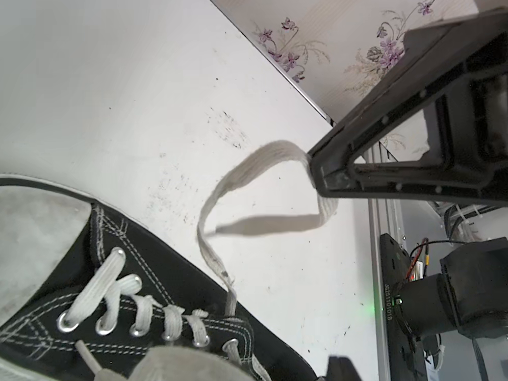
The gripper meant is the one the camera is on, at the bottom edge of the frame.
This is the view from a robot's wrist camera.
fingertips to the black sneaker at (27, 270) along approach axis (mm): 52
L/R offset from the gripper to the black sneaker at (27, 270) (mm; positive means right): -112
